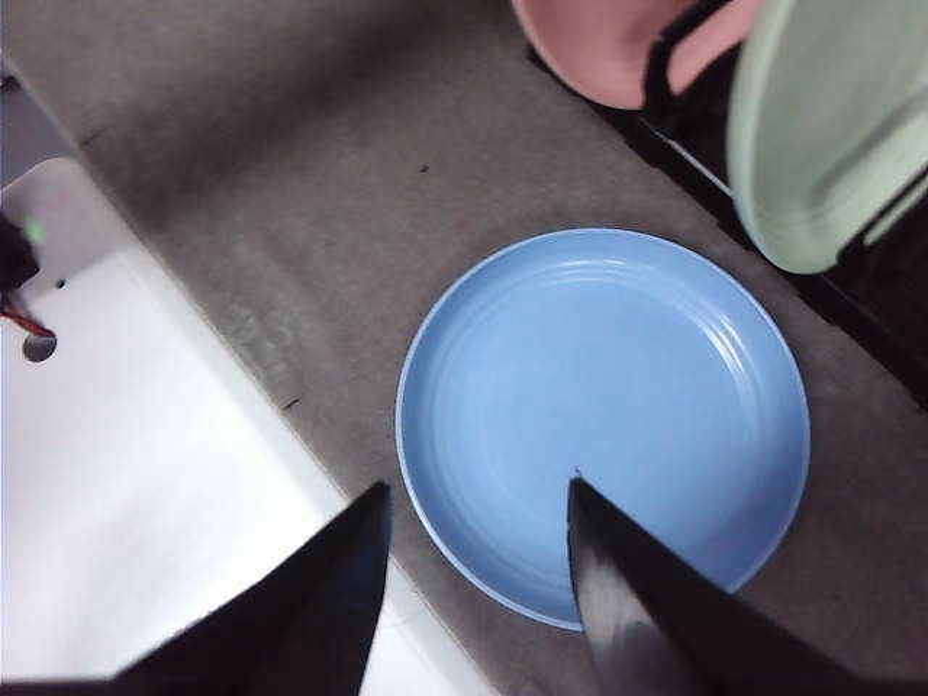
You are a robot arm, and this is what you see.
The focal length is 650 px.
> What lateral offset do the fingertips have to make up to be aligned with the blue plate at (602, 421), in centimetres? Answer in JSON. Positive means right.
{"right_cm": 6.6}
> Along the direction of approach, how far does the blue plate lie ahead of the tips, in centimetres? Answer in JSON.
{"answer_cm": 19.9}
